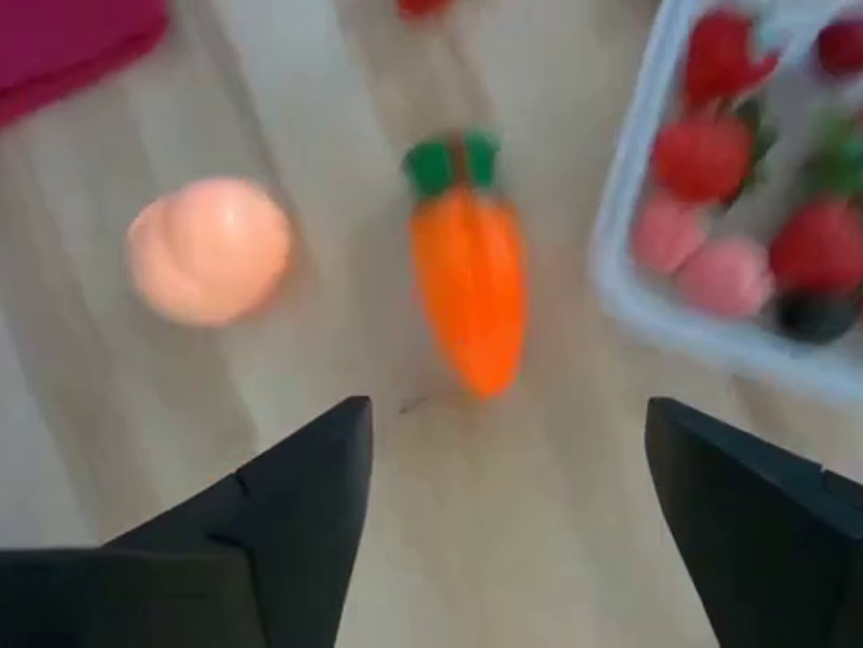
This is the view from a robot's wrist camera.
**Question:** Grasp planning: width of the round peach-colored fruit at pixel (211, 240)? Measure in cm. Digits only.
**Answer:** 6.0

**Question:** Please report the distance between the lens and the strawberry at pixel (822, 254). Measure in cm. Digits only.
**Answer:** 21.7

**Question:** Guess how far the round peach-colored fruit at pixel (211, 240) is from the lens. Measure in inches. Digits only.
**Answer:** 8.4

